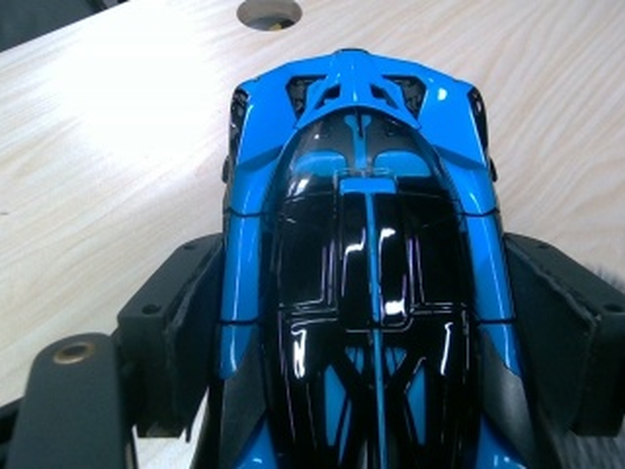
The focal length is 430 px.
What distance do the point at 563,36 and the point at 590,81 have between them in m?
0.05

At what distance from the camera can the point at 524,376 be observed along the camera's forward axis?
7.6cm

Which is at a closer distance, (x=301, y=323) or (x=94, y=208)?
(x=301, y=323)

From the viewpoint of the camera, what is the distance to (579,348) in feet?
0.21

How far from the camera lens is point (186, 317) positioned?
7.0 cm

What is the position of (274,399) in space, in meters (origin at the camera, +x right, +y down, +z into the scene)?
(-0.007, 0.029, 0.074)

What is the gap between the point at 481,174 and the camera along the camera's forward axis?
8.9cm

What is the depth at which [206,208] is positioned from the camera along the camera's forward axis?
0.22 metres

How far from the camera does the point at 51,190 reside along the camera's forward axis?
226 mm

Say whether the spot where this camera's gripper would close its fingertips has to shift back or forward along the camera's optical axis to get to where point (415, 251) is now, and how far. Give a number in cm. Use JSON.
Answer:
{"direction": "back", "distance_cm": 3.5}

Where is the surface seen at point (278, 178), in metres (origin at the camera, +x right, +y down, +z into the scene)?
(-0.007, -0.012, 0.089)

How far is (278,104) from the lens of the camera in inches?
3.88

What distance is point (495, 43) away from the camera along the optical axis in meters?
0.31

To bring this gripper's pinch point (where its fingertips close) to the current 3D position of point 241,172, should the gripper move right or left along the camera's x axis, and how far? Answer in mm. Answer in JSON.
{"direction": "left", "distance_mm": 27}

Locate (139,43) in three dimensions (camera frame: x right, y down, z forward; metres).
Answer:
(-0.120, -0.132, 0.295)

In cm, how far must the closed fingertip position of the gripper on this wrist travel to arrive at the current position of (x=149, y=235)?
13.6

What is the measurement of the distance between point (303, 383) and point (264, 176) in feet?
0.14

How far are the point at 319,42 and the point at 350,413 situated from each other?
0.934 feet

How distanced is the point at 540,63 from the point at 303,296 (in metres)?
0.30

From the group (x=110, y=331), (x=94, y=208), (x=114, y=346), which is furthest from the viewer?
(x=94, y=208)

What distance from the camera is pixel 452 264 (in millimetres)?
78

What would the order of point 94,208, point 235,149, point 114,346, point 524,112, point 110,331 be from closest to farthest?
point 114,346 < point 235,149 < point 110,331 < point 94,208 < point 524,112

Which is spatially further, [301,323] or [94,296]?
[94,296]

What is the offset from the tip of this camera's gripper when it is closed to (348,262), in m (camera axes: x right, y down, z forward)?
(-0.005, -0.002, -0.036)

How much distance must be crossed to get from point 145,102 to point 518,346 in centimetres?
25.4
